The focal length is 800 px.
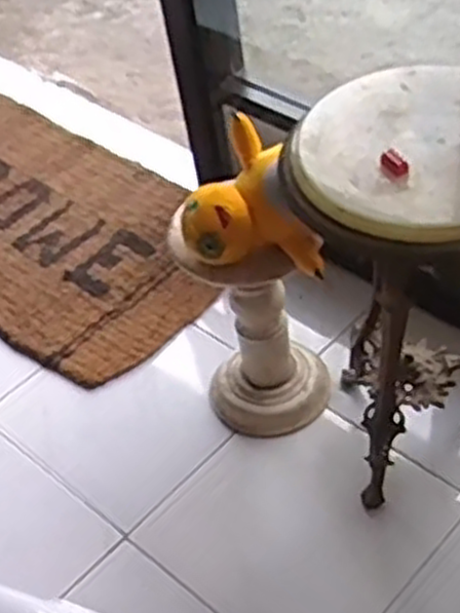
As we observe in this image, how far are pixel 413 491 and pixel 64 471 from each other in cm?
78.8

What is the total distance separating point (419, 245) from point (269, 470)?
0.686 m

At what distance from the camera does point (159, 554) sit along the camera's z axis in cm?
148.6

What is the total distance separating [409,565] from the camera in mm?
1461

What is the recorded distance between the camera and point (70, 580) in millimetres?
1604

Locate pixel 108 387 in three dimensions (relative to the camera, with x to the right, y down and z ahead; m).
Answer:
(-0.273, 0.189, 1.835)

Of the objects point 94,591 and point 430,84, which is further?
point 94,591

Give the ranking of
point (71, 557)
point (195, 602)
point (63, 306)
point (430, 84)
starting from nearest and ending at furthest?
point (430, 84) < point (195, 602) < point (71, 557) < point (63, 306)

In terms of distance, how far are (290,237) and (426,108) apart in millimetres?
286

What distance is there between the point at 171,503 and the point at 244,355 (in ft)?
1.114

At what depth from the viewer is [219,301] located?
6.078 ft

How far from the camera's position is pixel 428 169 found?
1.096m

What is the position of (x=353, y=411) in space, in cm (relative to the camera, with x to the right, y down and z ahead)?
(26.8, 22.7, 169.6)

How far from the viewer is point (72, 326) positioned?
1967mm

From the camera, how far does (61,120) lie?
2.609 metres

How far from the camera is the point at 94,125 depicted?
253.2 centimetres

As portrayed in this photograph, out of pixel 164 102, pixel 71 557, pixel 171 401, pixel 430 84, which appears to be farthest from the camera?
pixel 164 102

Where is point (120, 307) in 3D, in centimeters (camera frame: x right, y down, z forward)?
(-26.1, 1.0, 199.3)

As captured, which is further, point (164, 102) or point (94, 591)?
point (164, 102)

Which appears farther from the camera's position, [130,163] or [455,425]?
[130,163]

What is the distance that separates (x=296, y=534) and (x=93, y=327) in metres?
0.744

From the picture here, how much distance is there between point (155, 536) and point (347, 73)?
5.938 feet

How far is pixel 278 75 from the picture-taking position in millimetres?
2747
